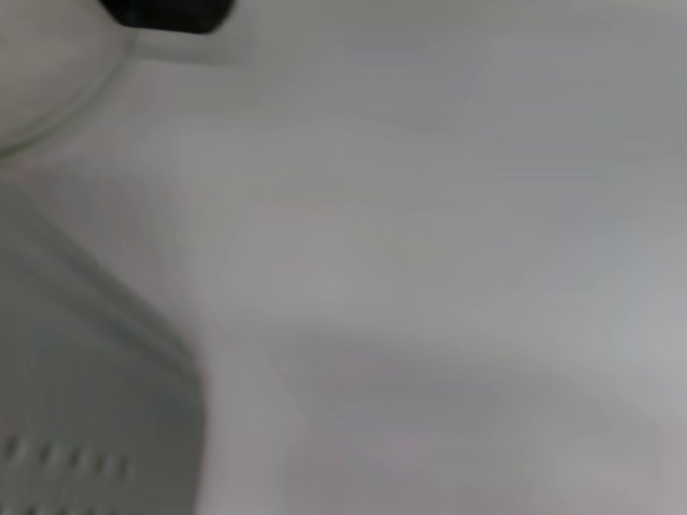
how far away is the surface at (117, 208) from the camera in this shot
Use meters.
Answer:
0.240 meters.
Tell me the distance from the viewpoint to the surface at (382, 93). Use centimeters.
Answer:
23.8 centimeters.
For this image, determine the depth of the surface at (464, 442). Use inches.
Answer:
7.9 inches.
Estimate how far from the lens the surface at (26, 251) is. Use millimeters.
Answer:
123 millimeters.
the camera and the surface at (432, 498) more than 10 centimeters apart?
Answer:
Yes.
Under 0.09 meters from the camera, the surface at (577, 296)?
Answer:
No.
